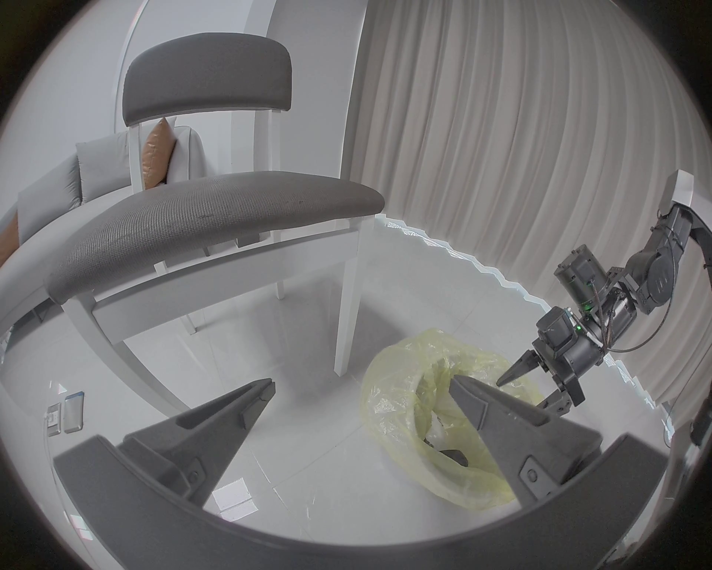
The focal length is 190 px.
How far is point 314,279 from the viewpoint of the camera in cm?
82.3

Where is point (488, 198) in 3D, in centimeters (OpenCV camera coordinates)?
(85.5, -56.7, 102.9)

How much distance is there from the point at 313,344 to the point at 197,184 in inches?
19.09

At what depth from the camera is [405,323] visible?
0.675m

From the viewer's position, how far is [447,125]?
3.402ft

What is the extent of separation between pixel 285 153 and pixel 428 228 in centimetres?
138.8

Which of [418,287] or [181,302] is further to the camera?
[418,287]

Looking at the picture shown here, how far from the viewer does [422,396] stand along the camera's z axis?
0.227 metres

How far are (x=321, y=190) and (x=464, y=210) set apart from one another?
1.307 m

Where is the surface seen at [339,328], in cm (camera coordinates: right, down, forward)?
(-3.5, 8.7, 38.7)

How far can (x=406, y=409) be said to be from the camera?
207 mm

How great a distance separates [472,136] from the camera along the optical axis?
0.947 meters

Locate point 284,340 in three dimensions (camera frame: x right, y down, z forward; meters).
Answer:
(-0.216, 0.165, 0.545)

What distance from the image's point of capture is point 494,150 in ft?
2.836

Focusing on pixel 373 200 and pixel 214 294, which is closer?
pixel 214 294

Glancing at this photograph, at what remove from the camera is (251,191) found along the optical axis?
0.559 feet

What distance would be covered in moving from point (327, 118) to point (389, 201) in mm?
1057

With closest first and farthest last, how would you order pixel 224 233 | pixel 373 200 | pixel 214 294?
pixel 224 233 → pixel 214 294 → pixel 373 200

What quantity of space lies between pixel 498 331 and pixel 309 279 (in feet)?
2.762

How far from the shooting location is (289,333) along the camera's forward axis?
572 millimetres

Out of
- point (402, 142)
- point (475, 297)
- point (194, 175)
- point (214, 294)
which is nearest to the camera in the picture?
point (214, 294)

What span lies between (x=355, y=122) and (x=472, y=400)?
87.15 inches

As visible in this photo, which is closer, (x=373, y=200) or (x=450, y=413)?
(x=373, y=200)
